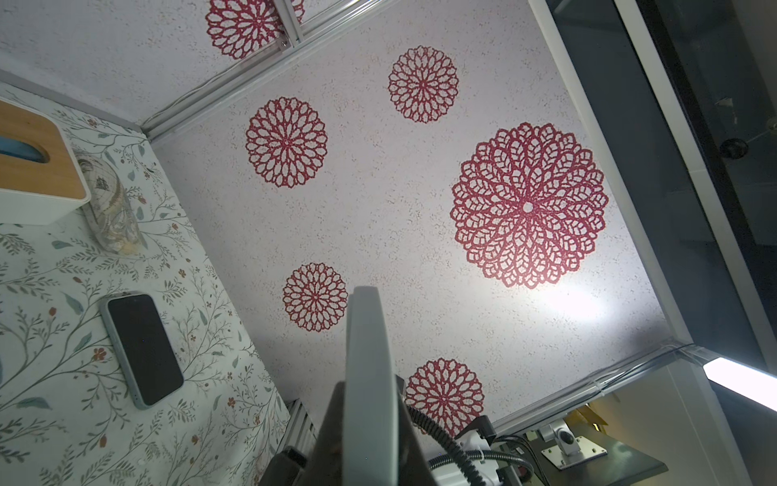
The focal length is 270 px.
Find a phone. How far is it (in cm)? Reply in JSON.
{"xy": [130, 316], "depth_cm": 38.6}
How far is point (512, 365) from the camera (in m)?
0.703
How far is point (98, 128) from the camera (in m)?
0.498
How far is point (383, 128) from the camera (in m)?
0.671
